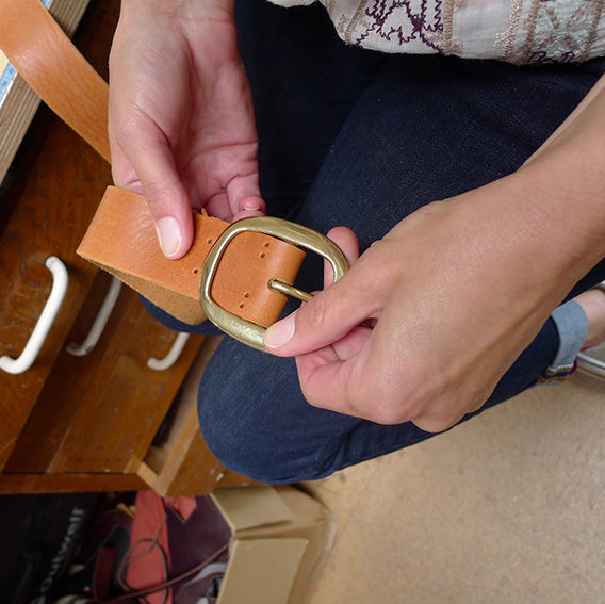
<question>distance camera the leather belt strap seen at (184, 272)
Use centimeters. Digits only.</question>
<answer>37.5</answer>
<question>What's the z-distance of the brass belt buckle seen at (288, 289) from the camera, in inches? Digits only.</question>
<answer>14.0</answer>
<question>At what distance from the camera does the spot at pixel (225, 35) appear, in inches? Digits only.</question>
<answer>15.3</answer>
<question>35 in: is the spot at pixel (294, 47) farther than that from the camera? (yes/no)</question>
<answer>no</answer>
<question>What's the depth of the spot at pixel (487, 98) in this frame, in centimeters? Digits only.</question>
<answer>36.5</answer>
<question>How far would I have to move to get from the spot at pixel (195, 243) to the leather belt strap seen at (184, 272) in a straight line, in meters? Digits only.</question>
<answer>0.016</answer>
